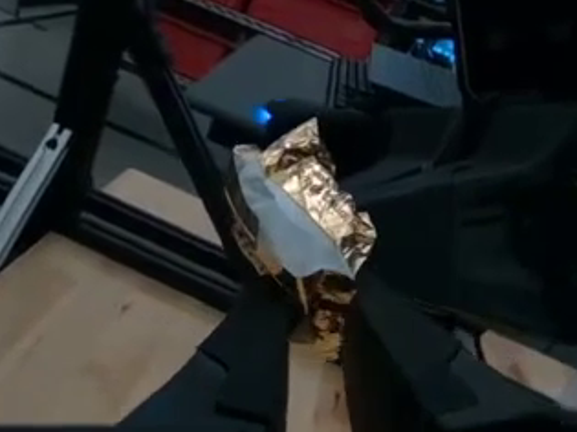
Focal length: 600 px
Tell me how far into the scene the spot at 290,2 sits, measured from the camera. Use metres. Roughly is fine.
roughly 2.40 m
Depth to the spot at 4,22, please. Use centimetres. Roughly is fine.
roughly 336 cm
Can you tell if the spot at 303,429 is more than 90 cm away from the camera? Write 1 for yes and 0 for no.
0
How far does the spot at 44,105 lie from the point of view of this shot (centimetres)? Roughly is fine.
roughly 270 cm
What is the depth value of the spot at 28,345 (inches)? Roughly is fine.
roughly 17 in
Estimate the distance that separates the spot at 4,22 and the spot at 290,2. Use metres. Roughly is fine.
roughly 1.96 m
